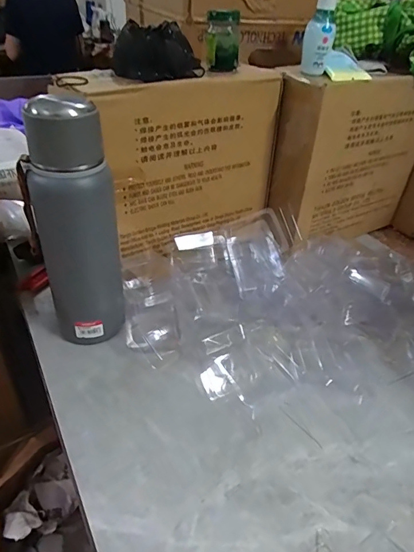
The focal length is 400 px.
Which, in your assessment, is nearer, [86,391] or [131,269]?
[86,391]

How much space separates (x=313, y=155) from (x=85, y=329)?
1.271 ft

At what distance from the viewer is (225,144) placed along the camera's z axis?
554 millimetres

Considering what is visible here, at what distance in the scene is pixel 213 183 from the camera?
581mm

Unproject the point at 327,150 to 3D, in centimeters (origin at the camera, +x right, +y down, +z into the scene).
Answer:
(17.2, -18.0, 57.2)

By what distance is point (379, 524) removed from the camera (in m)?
0.345

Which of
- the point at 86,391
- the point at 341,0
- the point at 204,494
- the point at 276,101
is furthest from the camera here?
the point at 341,0

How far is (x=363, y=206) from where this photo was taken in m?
0.706

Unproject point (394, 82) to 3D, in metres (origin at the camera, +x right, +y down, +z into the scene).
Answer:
(0.270, -0.279, 0.575)

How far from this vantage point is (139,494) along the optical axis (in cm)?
35.6

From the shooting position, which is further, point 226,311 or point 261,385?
point 226,311

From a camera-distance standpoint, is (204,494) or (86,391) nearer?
(204,494)

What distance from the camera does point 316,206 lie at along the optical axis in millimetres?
632

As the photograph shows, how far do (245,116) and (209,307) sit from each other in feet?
0.878

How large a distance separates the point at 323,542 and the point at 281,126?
0.513 metres

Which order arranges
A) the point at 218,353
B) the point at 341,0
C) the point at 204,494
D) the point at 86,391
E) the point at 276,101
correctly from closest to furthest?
the point at 204,494 < the point at 86,391 < the point at 218,353 < the point at 276,101 < the point at 341,0

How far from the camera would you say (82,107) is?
357 millimetres

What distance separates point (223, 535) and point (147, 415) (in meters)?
0.135

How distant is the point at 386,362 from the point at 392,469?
14.1 centimetres

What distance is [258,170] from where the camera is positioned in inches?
24.09

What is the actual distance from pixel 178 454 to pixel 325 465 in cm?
14.3

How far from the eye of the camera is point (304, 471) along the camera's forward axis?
38.0cm

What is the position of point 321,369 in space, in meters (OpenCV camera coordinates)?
(0.136, 0.111, 0.474)
